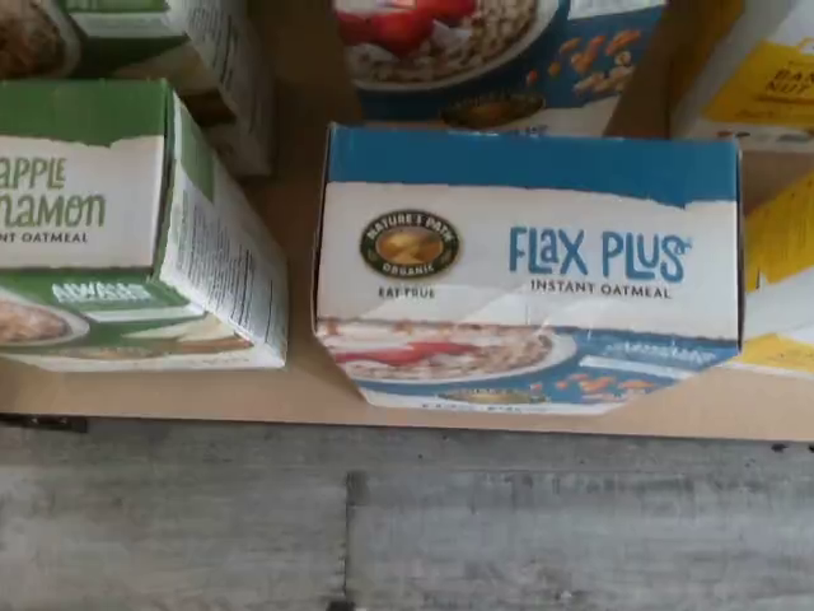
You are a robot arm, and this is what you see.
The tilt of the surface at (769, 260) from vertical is 0 degrees.
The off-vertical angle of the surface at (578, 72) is 5 degrees.
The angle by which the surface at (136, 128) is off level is 4 degrees.
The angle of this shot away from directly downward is 9 degrees.
